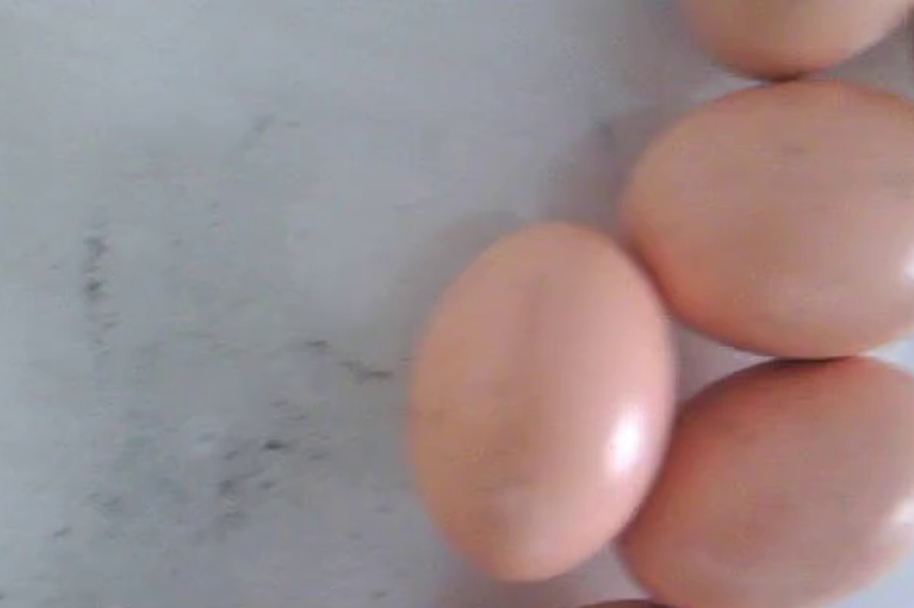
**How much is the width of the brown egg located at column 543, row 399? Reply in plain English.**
4.0 cm or so.

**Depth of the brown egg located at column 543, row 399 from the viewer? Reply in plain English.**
It's roughly 13.5 cm from the lens.

